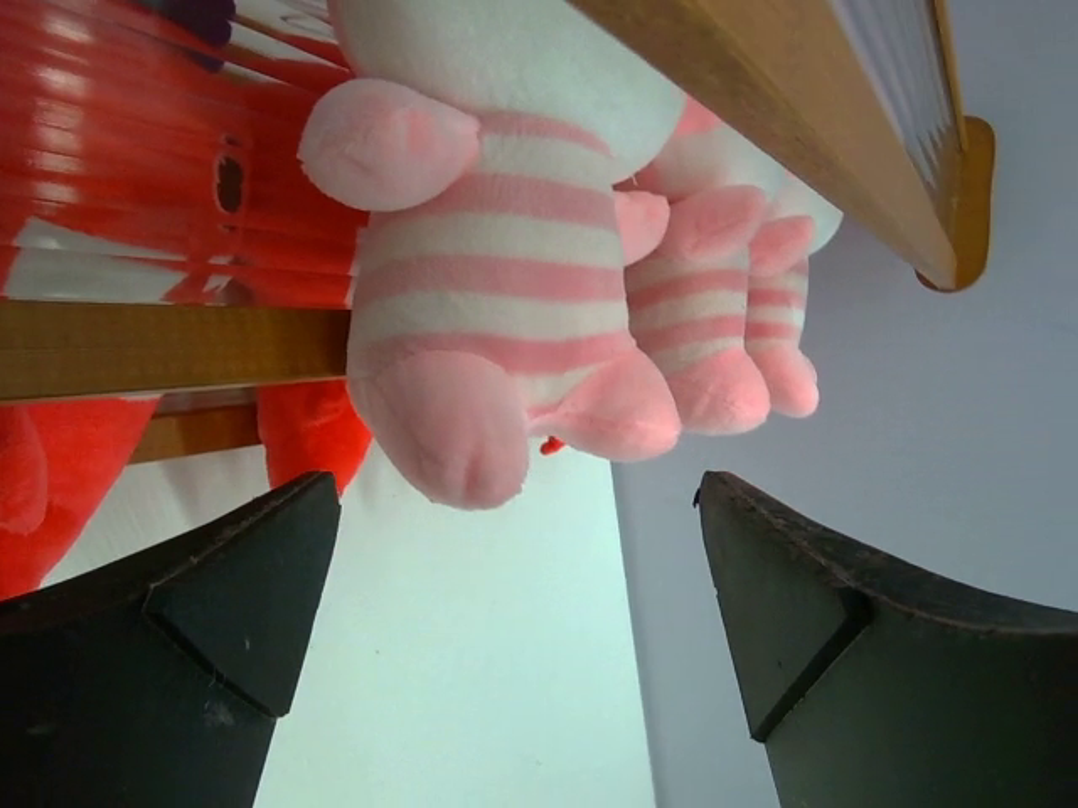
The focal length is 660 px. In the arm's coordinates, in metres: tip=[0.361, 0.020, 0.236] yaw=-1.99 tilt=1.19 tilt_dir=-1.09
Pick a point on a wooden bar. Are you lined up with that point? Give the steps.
Wooden bar: pixel (772, 63)
Spot straight below the gripper: (516, 485)
Offset right in the picture ≈ -0.042 m (as if seen from straight overhead; perspective puts the point's pixel right of the landing spot)
Offset up in the picture ≈ 0.061 m
Picture right, in the arm's axes = (cos(yaw), sin(yaw)) = (cos(-1.99), sin(-1.99)) = (-0.407, -0.913)
Picture up, in the arm's axes = (-sin(yaw), cos(yaw)) = (0.913, -0.407)
Move = offset right · picture right + offset up · picture up = -0.042 · (-0.407, -0.913) + 0.061 · (0.913, -0.407) = (0.073, 0.014) m
Target = tip + move = (0.361, 0.020) + (0.073, 0.014) = (0.434, 0.034) m
Distance to move = √(0.073² + 0.014²) = 0.074 m
Lined up (within 0.02 m)? 0.074 ≥ 0.02, so no
